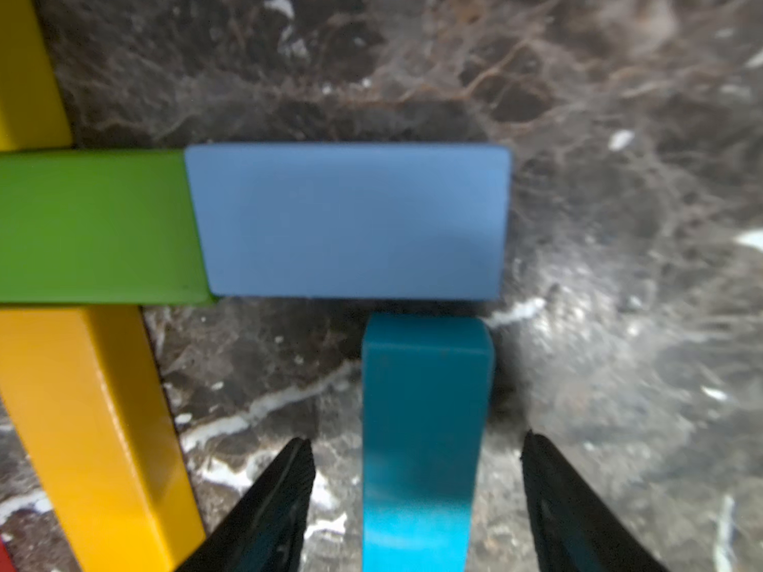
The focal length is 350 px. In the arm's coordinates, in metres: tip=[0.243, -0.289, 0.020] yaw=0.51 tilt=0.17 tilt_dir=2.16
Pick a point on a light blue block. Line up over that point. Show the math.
Light blue block: pixel (427, 409)
Where the gripper would land: (412, 450)
Error right in the image ≈ 0.004 m
Error up in the image ≈ 0.023 m
Image right, in the arm's axes = (cos(yaw), sin(yaw)) = (cos(0.51), sin(0.51)) = (0.873, 0.488)
Image up, in the arm's axes = (-sin(yaw), cos(yaw)) = (-0.488, 0.873)
Move = error right × image right + error up × image up = 0.004 × (0.873, 0.488) + 0.023 × (-0.488, 0.873) = (-0.008, 0.022) m
New position = tip + move = (0.243, -0.289) + (-0.008, 0.022) = (0.235, -0.267) m
Distance to move = √((-0.008)² + 0.022²) = 0.023 m
Lined up to begin with (within 0.02 m)? 0.023 ≥ 0.02, so no
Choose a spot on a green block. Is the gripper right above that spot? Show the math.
Green block: pixel (62, 226)
Where the gripper would land: (412, 450)
Error right in the image ≈ -0.070 m
Error up in the image ≈ 0.062 m
Image right, in the arm's axes = (cos(yaw), sin(yaw)) = (cos(0.51), sin(0.51)) = (0.873, 0.488)
Image up, in the arm's axes = (-sin(yaw), cos(yaw)) = (-0.488, 0.873)
Move = error right × image right + error up × image up = -0.070 × (0.873, 0.488) + 0.062 × (-0.488, 0.873) = (-0.091, 0.020) m
New position = tip + move = (0.243, -0.289) + (-0.091, 0.020) = (0.152, -0.269) m
Distance to move = √((-0.091)² + 0.020²) = 0.093 m
Lined up (within 0.02 m)? 0.093 ≥ 0.02, so no
